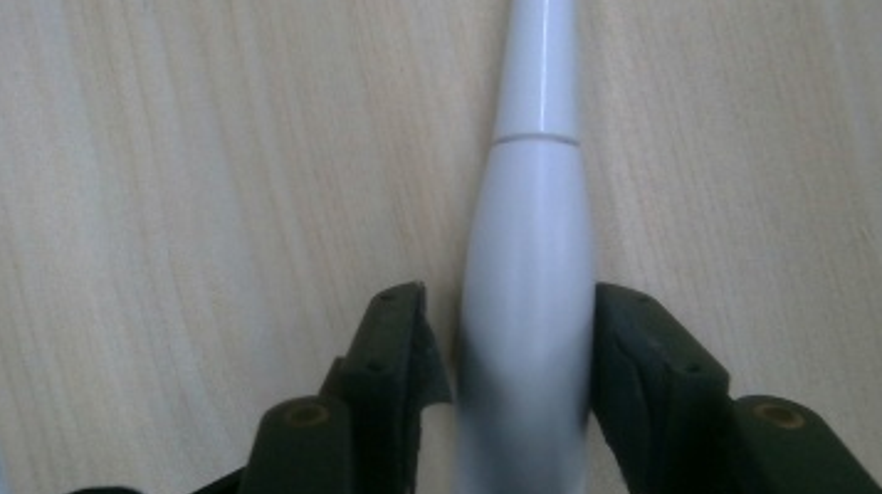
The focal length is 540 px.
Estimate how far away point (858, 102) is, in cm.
10.9
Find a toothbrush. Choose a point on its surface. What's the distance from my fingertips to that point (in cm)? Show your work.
Where the fingertips would meet: pixel (501, 320), depth ≈ 11.2 cm
Toothbrush: pixel (527, 317), depth ≈ 8.4 cm
Ahead = object depth − fingertip depth = 8.4 − 11.2 = -2.8 cm
Right of the fingertips ≈ 0.2 cm
Down from the fingertips ≈ -0.2 cm
Total distance = √(ahead² + right² + down²) = √((-2.8)² + 0.2² + (-0.2)²) = 2.8 cm
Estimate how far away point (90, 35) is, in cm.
11.0
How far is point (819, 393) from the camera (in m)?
0.115
